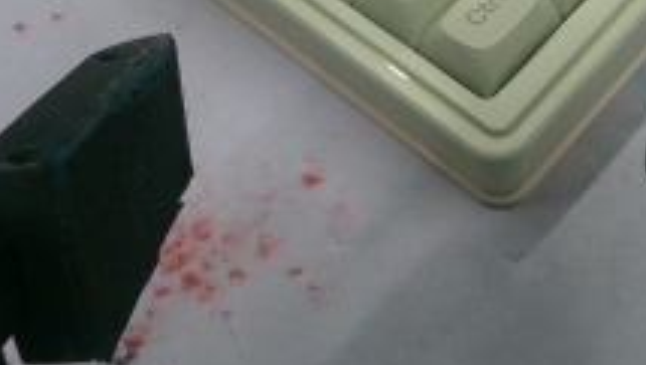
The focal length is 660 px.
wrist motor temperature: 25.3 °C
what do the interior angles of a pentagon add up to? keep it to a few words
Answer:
540 degrees
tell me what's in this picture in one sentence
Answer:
the corner of a pale green keyboard sits on a whitish surface with reddish spots, and a dark blocky part sticks in from the left.
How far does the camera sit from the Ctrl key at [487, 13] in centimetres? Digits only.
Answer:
11.8
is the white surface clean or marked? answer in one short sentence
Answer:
it's marked with a scatter of red spots.
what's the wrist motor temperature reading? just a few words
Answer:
25.3 °C
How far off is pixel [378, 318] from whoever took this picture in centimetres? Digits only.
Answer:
13.2
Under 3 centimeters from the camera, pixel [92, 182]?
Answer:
no
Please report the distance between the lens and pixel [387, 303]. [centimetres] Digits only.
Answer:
13.2
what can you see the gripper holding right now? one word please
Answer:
nothing
